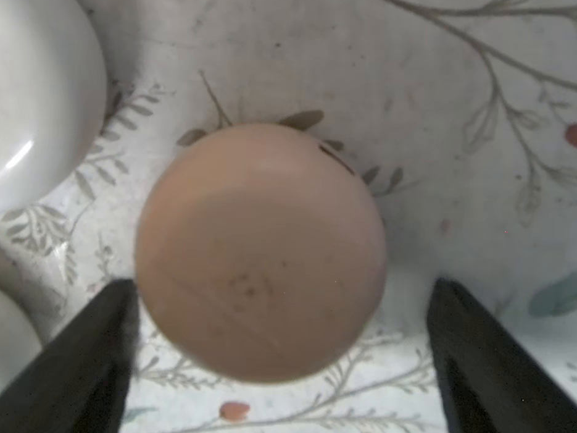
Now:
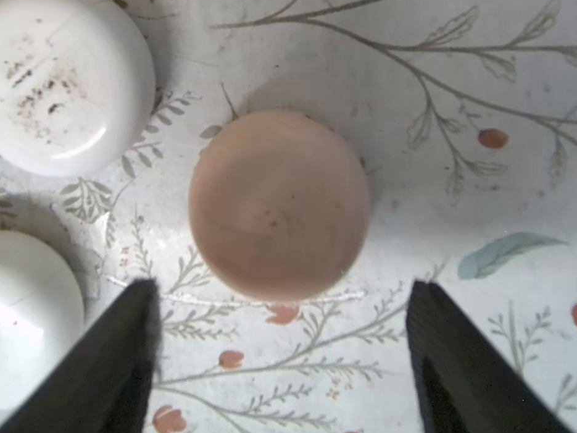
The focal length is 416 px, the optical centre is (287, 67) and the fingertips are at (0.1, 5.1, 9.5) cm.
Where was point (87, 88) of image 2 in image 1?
out of view
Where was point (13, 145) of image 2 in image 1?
out of view
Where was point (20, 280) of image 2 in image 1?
out of view
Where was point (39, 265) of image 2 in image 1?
out of view
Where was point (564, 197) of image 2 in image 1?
out of view
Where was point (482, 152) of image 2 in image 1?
[570, 154]
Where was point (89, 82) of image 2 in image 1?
out of view
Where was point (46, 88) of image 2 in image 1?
out of view
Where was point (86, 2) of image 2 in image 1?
out of view
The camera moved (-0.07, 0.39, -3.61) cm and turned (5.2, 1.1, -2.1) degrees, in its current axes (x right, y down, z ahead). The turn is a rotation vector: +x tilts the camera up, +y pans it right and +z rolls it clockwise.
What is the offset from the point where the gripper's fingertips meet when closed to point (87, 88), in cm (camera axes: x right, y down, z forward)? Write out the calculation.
In image 1: out of view, so can't triangulate
Estimated depth ≈ 10.6 cm
Right of the camera = (x - centre x) · depth / focal length = (87 - 287) · 10.6 / 416 = -5.1 cm
Down from the camera = (y - centre y) · depth / focal length = (88 - 67) · 10.6 / 416 = 0.5 cm
Offset = (right, down, depth) - fingertips = (-5.1, 0.5, 10.6) - (0.1, 5.1, 9.5) = (-5.2, -4.6, 1.1) cm
Would the fingertips close on that exact spot? no
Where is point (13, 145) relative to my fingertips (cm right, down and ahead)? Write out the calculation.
In image 1: out of view, so can't triangulate
Estimated depth ≈ 11.0 cm
Right of the camera ≈ -7.2 cm
Down from the camera ≈ 1.9 cm
Offset = (right, down, depth) - fingertips = (-7.2, 1.9, 11.0) - (0.1, 5.1, 9.5) = (-7.3, -3.2, 1.5) cm
Would the fingertips close on that exact spot? no
